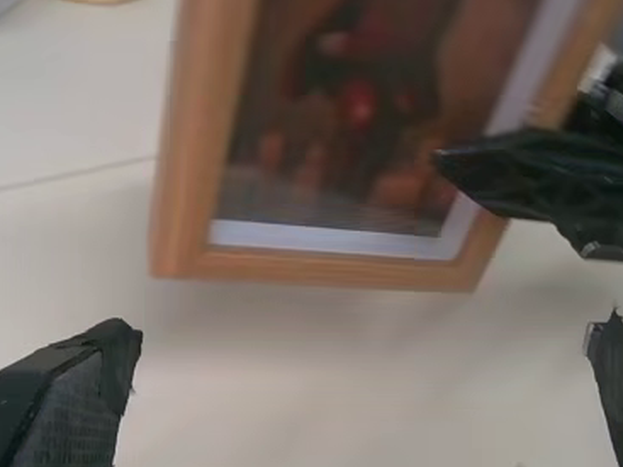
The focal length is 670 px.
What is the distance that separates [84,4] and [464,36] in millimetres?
304

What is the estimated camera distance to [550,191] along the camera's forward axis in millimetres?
215

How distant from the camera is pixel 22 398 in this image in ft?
0.232

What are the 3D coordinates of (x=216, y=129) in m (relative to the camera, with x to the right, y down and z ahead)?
(-0.027, -0.029, 0.192)

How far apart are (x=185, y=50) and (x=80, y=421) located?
123 mm

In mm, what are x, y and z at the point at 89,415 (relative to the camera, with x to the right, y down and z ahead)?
(-28, 23, 83)

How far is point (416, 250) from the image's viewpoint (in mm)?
239

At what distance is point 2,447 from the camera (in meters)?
0.064

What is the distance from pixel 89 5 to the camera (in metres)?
0.423

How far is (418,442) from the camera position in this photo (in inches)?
9.97

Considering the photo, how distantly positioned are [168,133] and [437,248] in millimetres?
104

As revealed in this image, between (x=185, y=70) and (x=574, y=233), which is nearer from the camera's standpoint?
(x=185, y=70)

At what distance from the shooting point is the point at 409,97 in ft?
0.671

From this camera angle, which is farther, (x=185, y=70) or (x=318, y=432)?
(x=318, y=432)

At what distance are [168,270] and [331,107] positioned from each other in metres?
0.073

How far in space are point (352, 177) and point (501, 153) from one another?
4.7 centimetres

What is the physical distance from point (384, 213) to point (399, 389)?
0.083 meters

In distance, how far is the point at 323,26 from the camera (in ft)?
0.607

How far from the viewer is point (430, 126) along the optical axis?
0.212 meters

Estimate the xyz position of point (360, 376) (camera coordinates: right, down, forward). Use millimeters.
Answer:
(20, 58, 268)
